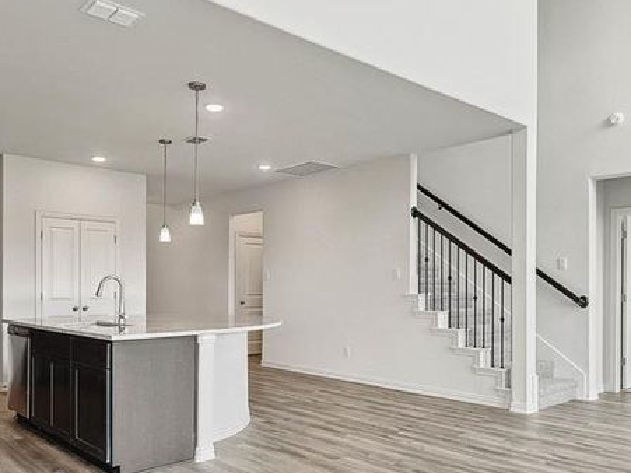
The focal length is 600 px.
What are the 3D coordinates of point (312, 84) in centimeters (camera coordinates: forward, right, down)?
(444, -3, -107)

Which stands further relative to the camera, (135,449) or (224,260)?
(224,260)

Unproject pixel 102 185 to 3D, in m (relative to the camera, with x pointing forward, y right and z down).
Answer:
(7.31, -2.60, -0.61)

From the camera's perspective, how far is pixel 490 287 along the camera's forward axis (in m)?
7.42

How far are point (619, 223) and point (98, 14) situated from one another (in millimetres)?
5981

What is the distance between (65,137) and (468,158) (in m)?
4.82

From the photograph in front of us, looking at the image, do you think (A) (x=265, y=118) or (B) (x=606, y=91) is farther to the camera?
(B) (x=606, y=91)

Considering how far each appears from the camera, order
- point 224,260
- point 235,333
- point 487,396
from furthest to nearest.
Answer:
point 224,260 > point 487,396 > point 235,333

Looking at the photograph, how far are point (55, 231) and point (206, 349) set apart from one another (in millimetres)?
3628

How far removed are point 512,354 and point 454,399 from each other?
82 centimetres

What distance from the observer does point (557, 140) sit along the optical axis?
6.95 m

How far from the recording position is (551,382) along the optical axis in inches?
252

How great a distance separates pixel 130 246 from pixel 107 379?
408 cm

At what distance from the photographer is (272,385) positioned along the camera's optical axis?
697cm

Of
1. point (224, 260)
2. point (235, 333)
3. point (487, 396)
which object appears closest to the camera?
point (235, 333)

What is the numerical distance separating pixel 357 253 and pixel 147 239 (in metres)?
4.61

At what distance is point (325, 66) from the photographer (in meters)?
4.08

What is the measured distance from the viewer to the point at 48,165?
682 cm

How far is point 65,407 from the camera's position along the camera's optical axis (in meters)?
4.13

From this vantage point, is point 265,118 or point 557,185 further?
point 557,185

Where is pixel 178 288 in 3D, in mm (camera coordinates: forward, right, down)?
(10046, -2329, 902)

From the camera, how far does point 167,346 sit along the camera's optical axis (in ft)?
12.8

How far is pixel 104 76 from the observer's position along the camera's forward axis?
4.21 m
